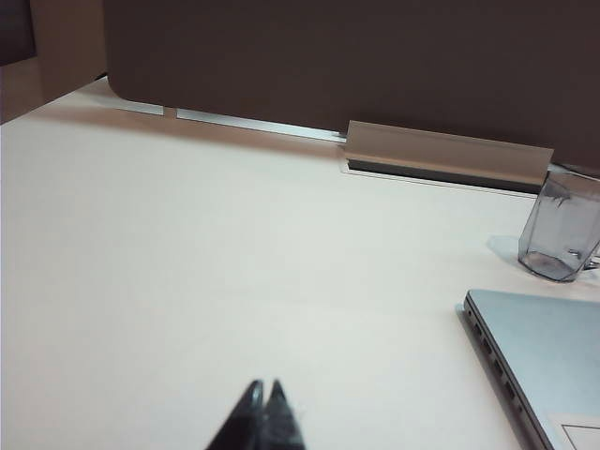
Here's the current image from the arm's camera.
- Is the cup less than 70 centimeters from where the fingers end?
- Yes.
